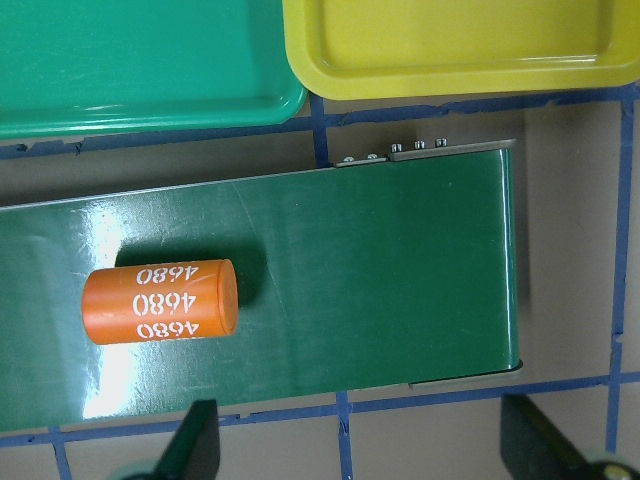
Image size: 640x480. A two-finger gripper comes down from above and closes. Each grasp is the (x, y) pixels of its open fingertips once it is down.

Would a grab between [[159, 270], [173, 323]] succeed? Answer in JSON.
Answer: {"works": false, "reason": "too_narrow"}

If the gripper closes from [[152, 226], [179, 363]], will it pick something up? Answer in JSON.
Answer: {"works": true}

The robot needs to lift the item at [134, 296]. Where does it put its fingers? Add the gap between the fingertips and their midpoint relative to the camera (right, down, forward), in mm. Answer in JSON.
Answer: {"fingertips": [[159, 245], [174, 346]], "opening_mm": 66, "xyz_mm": [-96, 35, 289]}

